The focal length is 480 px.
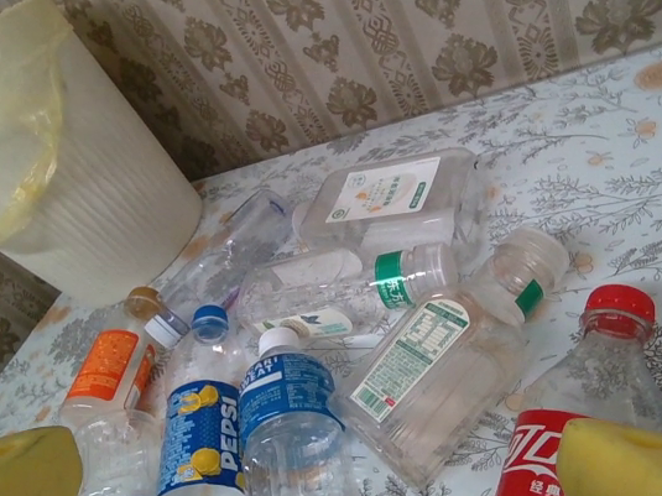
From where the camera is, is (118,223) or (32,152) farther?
(118,223)

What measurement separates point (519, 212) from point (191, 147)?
540 mm

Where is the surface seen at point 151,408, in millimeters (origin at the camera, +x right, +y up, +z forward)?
(-163, -146, 428)

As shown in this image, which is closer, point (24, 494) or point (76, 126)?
point (24, 494)

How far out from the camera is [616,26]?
1.482ft

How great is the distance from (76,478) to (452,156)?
1.098 feet

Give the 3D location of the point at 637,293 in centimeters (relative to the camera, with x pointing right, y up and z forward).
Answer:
(14.9, -2.2, 23.8)

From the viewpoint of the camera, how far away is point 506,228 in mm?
368

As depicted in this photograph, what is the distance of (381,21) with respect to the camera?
0.514 meters

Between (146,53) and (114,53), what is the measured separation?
0.178 feet

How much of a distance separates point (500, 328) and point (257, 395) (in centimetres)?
14.4

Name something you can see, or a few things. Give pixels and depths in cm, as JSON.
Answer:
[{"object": "red cola bottle", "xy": [532, 458], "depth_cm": 19.5}]

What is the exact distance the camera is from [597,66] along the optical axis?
475 mm

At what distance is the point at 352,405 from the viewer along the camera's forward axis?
25.7 centimetres

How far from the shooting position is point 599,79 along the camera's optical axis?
431 mm

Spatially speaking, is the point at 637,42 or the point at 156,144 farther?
the point at 156,144

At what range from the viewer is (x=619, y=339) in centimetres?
22.8

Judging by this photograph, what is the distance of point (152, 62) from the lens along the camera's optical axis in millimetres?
647
